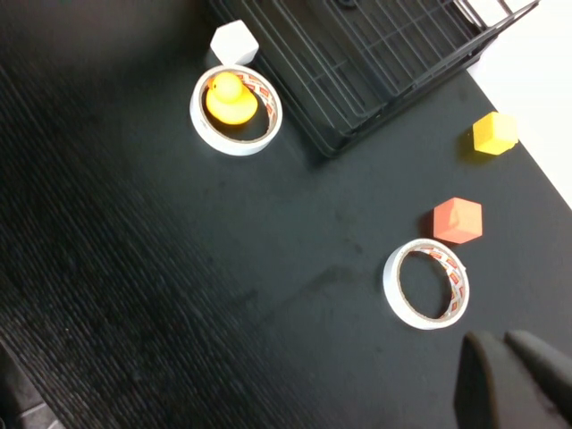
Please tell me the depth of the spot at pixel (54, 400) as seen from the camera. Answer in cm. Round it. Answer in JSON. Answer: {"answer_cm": 42}
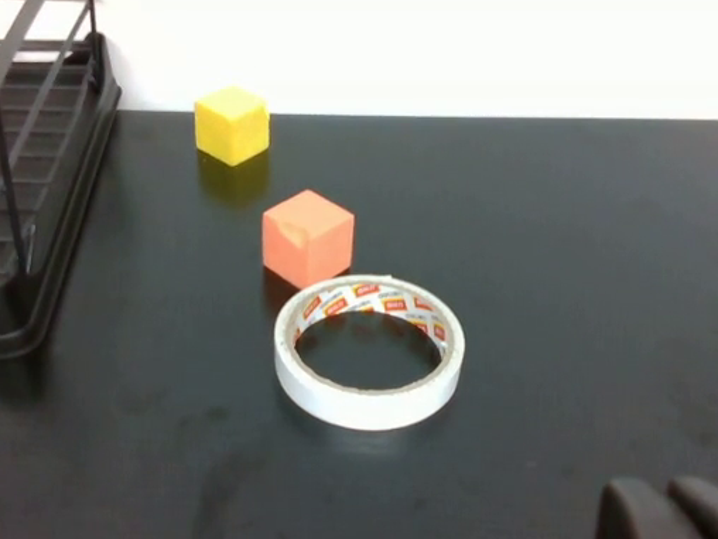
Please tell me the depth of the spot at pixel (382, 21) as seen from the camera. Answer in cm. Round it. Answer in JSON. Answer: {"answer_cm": 60}
